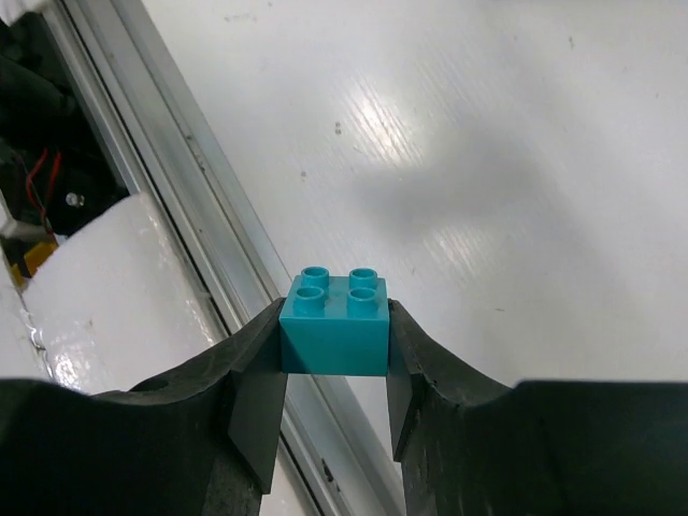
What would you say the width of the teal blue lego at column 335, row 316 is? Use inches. 1.2 in
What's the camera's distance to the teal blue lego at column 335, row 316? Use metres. About 0.119 m.
